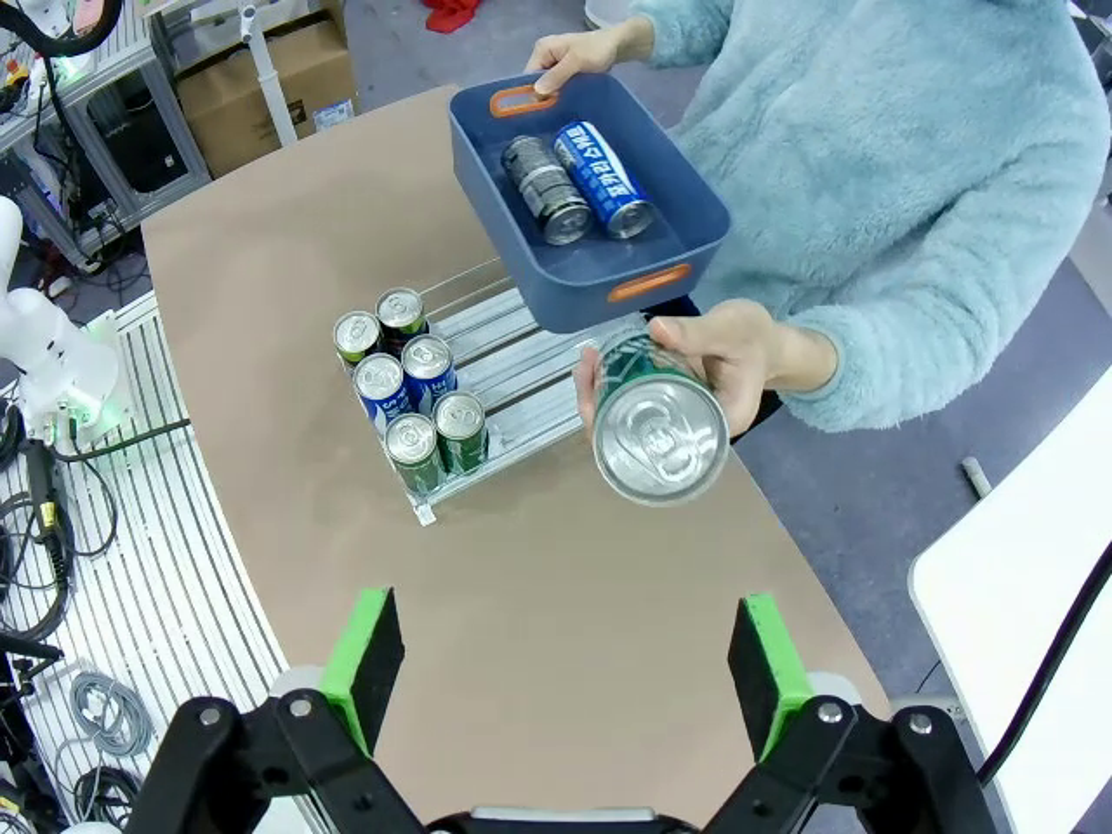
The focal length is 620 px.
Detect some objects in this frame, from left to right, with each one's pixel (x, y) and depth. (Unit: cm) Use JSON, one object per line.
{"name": "white table", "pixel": [171, 612], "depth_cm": 75.8}
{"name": "cardboard box", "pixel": [223, 105], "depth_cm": 159.0}
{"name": "blue soda can", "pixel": [379, 379], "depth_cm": 61.3}
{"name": "blue soda can", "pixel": [428, 360], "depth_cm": 62.5}
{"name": "white can rack", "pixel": [520, 372], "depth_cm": 77.9}
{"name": "blue soda can", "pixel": [617, 200], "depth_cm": 56.9}
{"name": "white table", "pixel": [994, 591], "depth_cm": 73.4}

